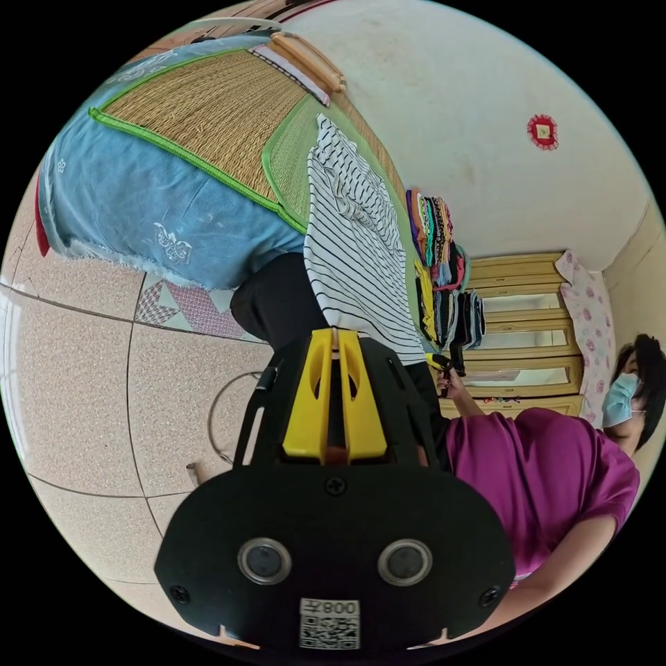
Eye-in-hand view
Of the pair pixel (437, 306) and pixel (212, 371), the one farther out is pixel (437, 306).
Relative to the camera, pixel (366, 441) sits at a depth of 2.5 in.
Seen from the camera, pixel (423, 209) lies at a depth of 46.1 in.
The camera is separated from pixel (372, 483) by 1.9 in.
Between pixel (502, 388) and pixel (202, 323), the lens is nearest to pixel (202, 323).
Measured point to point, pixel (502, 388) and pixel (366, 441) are 97.8 in apart.
